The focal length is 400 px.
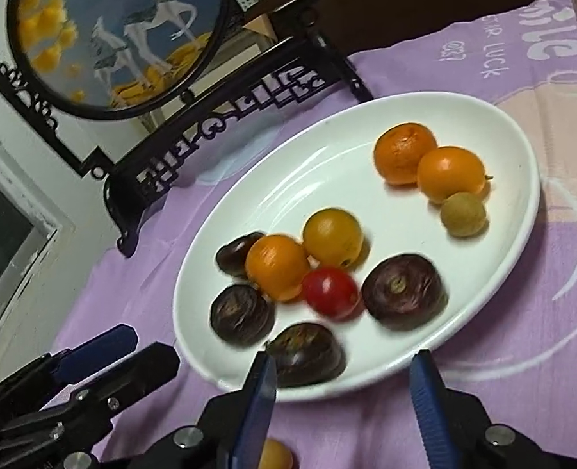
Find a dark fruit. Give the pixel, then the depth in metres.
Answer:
(304,355), 0.173 metres

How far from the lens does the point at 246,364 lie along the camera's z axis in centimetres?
22.1

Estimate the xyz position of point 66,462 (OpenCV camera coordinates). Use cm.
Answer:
(-5.1, 4.8, 6.6)

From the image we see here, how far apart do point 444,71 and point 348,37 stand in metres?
0.791

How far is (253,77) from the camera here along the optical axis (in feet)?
1.520

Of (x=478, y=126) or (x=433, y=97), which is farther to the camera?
(x=433, y=97)

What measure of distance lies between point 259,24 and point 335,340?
3.699ft

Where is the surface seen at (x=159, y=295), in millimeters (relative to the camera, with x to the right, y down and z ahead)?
(-128, 57, 368)

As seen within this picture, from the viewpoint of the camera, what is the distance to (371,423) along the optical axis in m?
0.165

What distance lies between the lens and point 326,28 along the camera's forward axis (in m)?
1.051

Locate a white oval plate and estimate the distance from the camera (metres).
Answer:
[506,145], 0.205 metres

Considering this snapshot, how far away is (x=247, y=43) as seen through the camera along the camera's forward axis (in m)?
1.128

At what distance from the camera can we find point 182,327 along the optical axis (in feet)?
0.812

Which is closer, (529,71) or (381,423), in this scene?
(381,423)

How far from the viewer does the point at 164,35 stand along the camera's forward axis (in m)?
0.419

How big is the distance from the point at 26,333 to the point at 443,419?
4.575ft

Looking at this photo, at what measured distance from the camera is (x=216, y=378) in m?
0.194

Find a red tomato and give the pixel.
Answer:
[330, 293]

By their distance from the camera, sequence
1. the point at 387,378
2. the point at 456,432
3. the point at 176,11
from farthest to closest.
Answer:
the point at 176,11 > the point at 387,378 > the point at 456,432

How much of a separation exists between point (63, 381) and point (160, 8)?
0.405 metres
